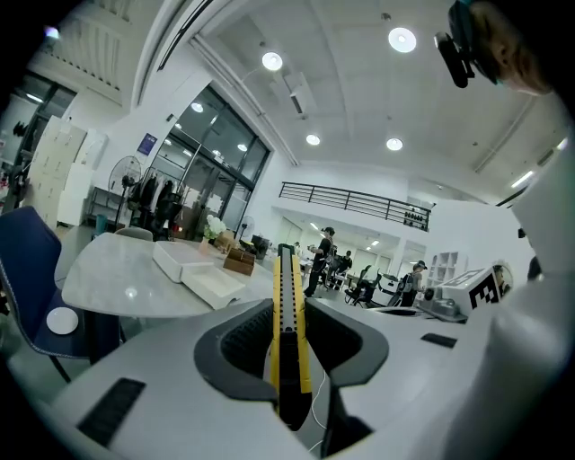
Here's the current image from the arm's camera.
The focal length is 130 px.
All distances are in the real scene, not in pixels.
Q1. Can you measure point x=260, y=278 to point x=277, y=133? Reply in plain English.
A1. About 5.53 meters, straight-line.

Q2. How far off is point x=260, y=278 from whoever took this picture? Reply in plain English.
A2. Somewhere near 0.90 meters.

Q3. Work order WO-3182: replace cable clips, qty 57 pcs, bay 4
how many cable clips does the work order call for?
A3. The work order calls for 57 pcs of cable clips.

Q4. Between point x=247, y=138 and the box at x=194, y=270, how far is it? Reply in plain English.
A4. I get 5.58 meters.

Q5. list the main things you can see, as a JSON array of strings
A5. ["gripper jaws", "yellow and black object", "tables", "blue chair", "open white box", "brown box", "standing fan", "clothes on a rack", "people", "ceiling lights", "balcony railing"]

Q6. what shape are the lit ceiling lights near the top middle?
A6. Round

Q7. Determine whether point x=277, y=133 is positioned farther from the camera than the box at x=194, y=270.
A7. yes

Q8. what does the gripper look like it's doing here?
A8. Holding a long yellow and black object

